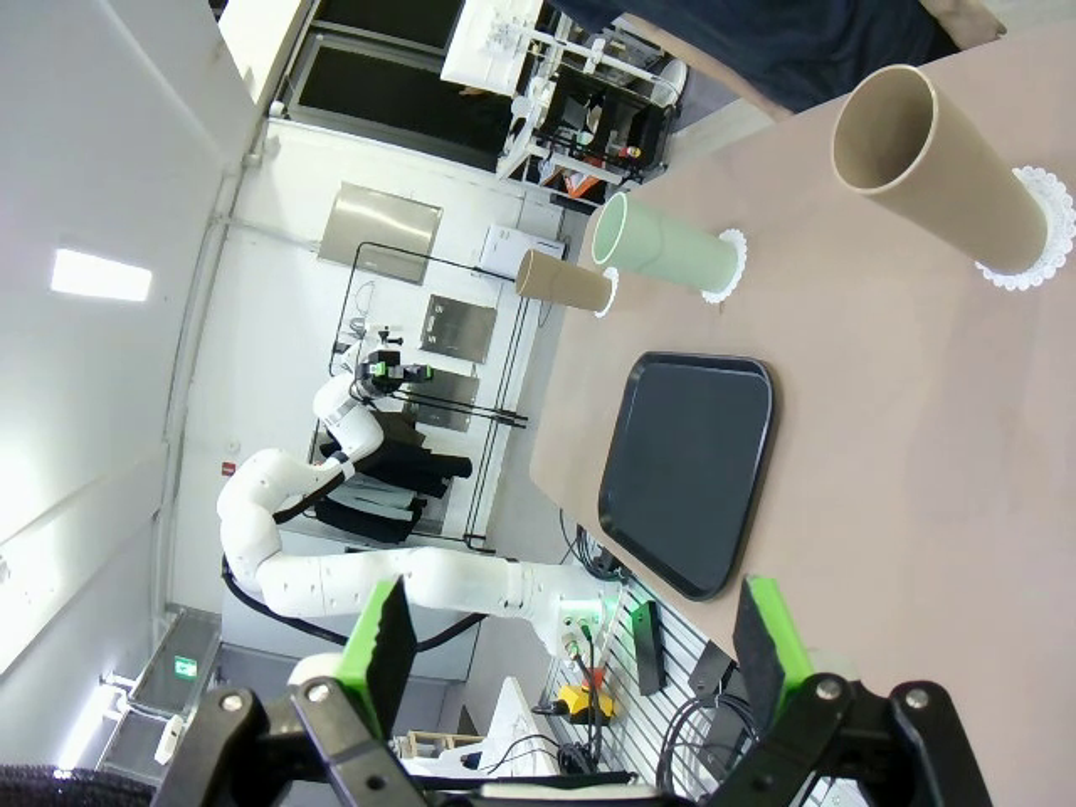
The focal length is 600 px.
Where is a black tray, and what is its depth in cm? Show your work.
Location: (681, 479)
Opposite edges: (659, 573), (711, 357)
Span in pixels = sqrt((711 - 659)**2 + (573 - 357)**2) = 222 px
True span ~ 26.3 cm
Depth = focal length * true span / span in pixels = 600 * 26.3 / 222 = 71.1 cm
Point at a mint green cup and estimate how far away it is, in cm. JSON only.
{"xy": [641, 239], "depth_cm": 64.2}
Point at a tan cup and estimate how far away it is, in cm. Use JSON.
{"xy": [883, 163], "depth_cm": 32.3}
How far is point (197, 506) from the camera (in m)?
4.29
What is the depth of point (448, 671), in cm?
459.0
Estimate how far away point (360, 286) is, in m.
4.35
